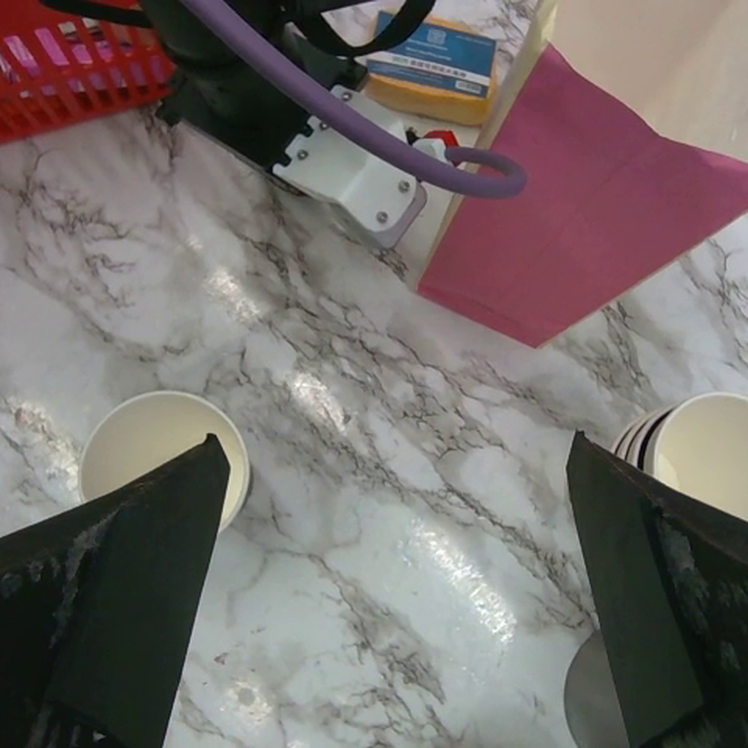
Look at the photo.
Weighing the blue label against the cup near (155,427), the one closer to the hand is the cup.
